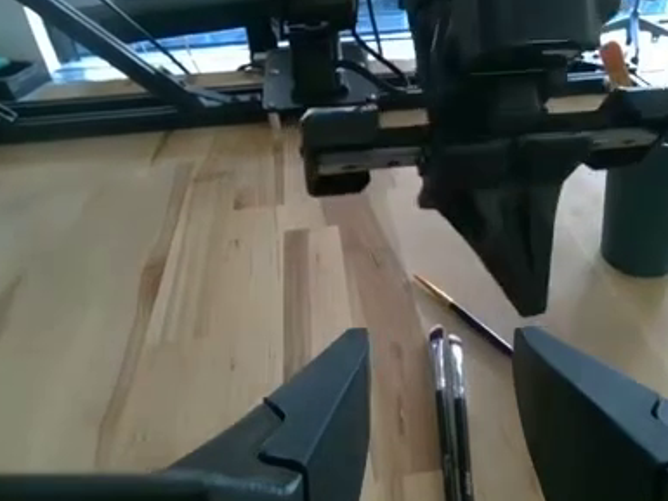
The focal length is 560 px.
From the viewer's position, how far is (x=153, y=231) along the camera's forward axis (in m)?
0.48

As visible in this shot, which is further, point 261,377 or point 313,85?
point 313,85

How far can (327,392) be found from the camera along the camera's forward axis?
76 mm

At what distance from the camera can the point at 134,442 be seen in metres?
0.31

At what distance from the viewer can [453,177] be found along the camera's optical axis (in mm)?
242

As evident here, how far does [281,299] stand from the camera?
39.4 centimetres

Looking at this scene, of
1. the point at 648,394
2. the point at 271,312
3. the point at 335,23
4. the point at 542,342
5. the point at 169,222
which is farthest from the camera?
the point at 335,23

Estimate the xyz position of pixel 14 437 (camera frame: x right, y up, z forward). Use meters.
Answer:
(-0.170, -0.101, 0.321)

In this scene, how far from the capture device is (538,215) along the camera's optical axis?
242 mm

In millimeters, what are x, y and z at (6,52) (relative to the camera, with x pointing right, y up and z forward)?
(-1810, 1101, 3331)

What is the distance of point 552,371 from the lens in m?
0.08

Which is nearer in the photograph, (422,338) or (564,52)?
(564,52)

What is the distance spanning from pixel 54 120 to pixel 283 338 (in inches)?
17.17

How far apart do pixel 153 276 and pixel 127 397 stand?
0.11 m

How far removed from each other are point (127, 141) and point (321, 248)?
0.30 m

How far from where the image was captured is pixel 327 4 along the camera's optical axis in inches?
22.00

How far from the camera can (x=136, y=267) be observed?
438 millimetres

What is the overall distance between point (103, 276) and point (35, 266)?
5.9 cm

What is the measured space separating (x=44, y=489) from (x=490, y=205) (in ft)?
0.75

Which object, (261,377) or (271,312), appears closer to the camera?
(261,377)

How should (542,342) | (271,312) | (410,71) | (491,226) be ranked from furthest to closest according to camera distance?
1. (410,71)
2. (271,312)
3. (491,226)
4. (542,342)

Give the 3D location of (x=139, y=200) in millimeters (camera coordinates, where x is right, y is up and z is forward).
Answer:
(-170, 45, 520)

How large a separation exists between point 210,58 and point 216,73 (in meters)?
0.09
